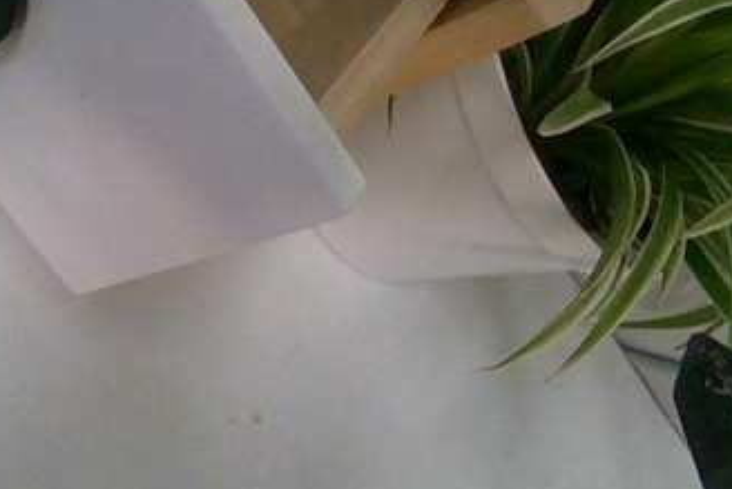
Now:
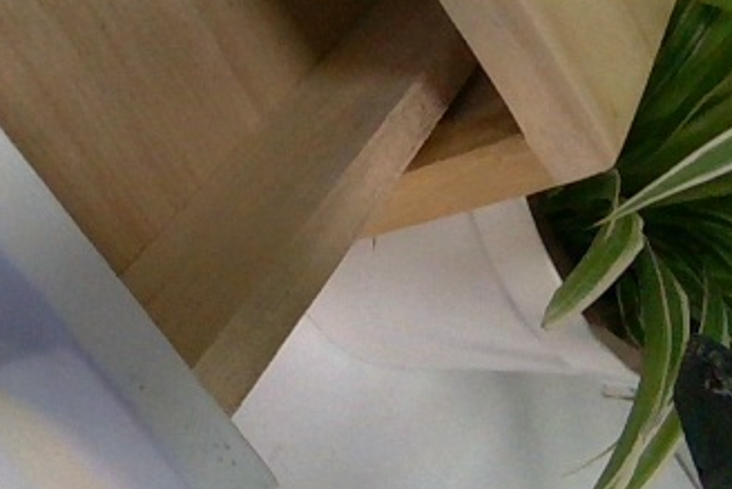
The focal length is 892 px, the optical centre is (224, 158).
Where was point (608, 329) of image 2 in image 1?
[582, 222]
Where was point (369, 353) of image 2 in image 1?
[372, 269]
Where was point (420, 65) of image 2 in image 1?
out of view
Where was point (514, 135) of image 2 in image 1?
out of view
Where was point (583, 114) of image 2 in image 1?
out of view
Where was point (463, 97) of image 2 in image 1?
out of view
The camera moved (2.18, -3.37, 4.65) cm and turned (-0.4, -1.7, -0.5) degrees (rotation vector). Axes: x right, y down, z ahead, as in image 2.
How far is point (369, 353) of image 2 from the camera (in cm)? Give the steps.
Match in image 1: (372, 269)
Lens distortion: small
With the camera's turn undone = (372, 269) rotated by (0.4, 1.7, 0.5) degrees = (398, 265)
Disparity in y = 265 − 353 = -88 px
Pixels from centre = 265 − 158 = 107 px
Depth = (focal length × move down − pixels from centre × move ahead) / disparity = (892 × (-3.37) − 107 × 4.65) / (-88) = (-3006.04 − 497.55) / (-88) = -3503.59 / (-88) = 39.8 cm
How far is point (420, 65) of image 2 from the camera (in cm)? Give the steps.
Match in image 1: out of view, so can't triangulate
Depth by eye ≈ 17.4 cm
